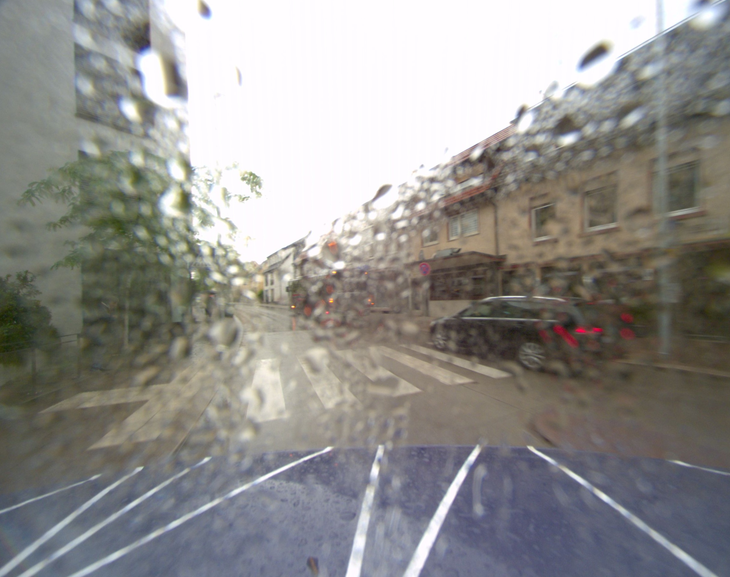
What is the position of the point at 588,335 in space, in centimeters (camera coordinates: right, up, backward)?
(374, -78, -461)

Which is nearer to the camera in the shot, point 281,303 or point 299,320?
point 299,320

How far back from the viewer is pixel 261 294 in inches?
2272

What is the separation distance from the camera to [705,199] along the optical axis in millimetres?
7779

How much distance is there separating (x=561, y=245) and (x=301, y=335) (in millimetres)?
11284

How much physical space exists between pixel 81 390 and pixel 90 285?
653 cm

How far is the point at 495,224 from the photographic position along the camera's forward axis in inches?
543

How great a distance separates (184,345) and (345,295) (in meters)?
7.84

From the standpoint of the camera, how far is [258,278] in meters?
63.3

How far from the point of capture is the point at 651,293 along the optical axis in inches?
336

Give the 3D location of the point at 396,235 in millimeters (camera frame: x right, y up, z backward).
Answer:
(2268, 3771, -20737)

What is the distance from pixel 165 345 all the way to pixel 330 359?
22.2ft

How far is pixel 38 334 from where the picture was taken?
659 cm

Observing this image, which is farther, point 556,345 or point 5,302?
point 5,302

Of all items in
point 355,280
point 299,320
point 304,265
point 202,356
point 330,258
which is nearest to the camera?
point 202,356

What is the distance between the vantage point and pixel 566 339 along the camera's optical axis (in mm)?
4837

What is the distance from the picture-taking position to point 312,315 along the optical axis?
18717 millimetres

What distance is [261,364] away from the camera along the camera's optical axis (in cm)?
754

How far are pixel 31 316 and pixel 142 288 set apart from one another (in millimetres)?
5327

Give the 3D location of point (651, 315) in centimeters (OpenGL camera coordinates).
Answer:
(873, -82, -828)

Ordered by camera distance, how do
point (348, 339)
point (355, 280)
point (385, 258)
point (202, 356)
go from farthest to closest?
point (385, 258) → point (355, 280) → point (348, 339) → point (202, 356)

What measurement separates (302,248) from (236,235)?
1528 inches

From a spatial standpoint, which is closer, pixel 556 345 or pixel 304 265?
pixel 556 345
